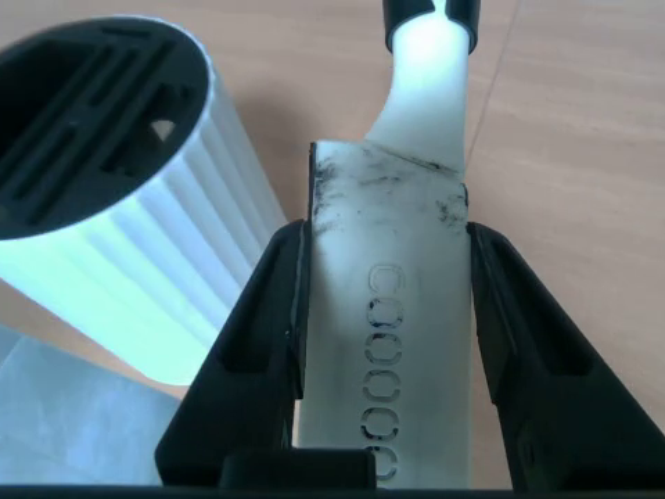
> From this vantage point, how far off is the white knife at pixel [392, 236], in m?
0.119
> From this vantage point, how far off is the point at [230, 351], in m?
0.088
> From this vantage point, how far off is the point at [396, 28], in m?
0.142
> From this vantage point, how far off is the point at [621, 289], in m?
0.361
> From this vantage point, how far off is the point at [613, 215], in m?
0.397
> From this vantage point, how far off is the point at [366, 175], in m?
0.125
